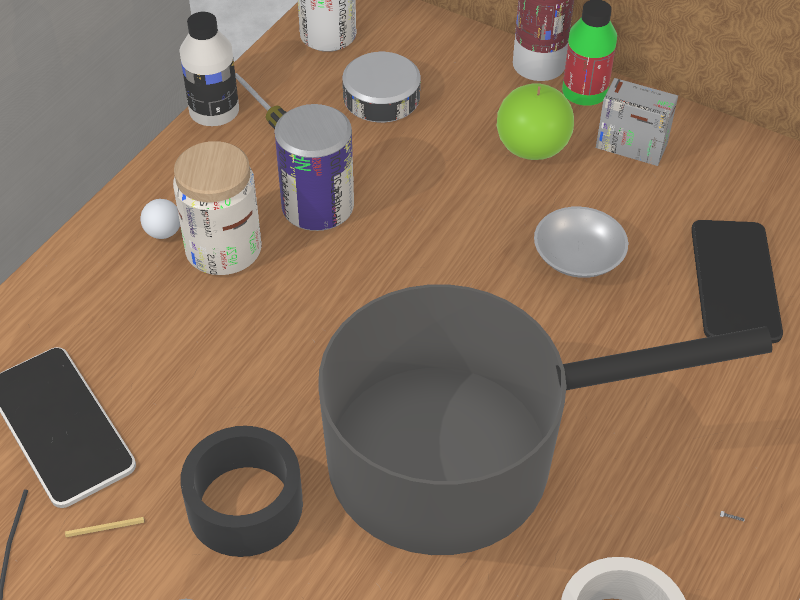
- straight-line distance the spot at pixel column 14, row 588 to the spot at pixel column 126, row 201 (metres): 0.4
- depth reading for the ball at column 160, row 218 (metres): 1.3
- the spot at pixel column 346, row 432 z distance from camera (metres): 1.1
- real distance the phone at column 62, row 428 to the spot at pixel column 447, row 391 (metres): 0.3
